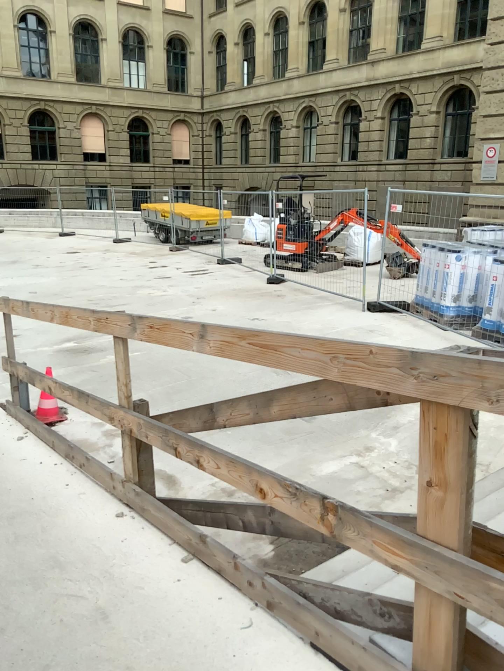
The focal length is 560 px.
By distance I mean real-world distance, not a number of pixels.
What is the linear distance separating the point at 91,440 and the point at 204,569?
8.62ft

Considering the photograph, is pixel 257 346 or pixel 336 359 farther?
pixel 257 346

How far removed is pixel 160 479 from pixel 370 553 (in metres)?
2.83

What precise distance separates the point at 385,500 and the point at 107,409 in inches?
84.1

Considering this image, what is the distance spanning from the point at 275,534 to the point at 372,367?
7.79 feet

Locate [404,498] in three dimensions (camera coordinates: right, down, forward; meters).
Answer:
(1.10, 1.19, 4.02)

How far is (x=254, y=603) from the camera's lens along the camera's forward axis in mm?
2150

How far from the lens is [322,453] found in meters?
4.59

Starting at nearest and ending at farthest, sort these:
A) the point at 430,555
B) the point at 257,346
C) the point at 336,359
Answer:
1. the point at 430,555
2. the point at 336,359
3. the point at 257,346

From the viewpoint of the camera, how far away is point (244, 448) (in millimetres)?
4770

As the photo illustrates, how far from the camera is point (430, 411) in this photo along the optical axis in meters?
1.40

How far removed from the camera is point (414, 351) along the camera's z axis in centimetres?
141

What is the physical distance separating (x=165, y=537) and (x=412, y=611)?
1296 mm

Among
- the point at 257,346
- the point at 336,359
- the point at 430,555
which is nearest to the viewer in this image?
the point at 430,555

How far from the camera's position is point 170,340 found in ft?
7.69

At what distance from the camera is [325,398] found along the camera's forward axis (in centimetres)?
190

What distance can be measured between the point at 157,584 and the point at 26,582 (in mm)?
598

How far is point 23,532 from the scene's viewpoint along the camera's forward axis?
286 cm

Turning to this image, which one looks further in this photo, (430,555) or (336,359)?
(336,359)

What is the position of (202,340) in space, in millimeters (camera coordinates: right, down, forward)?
(-196, 28, 2141)

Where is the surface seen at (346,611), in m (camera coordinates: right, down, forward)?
(0.34, 1.00, 2.00)

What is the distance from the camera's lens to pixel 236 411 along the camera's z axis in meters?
2.34
